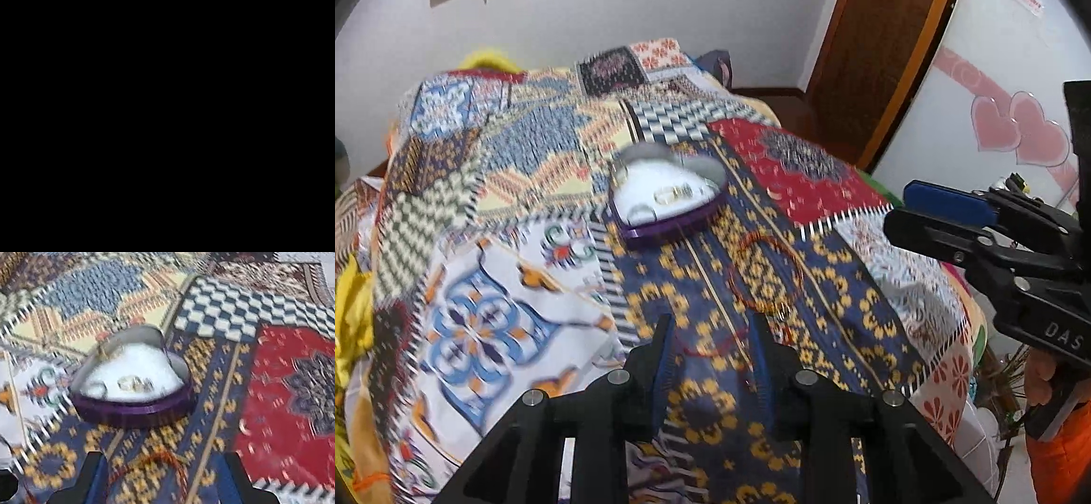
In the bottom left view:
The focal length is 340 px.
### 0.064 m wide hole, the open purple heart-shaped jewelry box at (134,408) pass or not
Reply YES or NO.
NO

